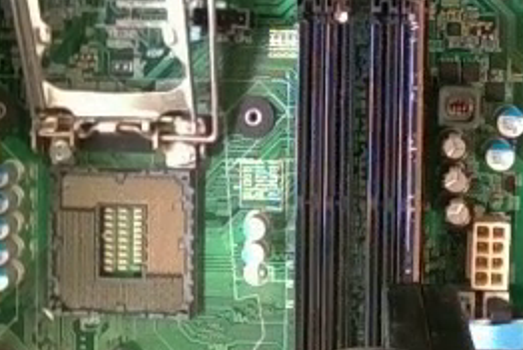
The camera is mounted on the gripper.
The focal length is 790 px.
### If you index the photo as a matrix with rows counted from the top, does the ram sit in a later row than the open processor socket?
no

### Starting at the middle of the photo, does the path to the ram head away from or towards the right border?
towards

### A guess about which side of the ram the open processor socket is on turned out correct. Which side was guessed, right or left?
left

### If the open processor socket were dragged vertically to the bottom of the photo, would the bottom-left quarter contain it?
yes

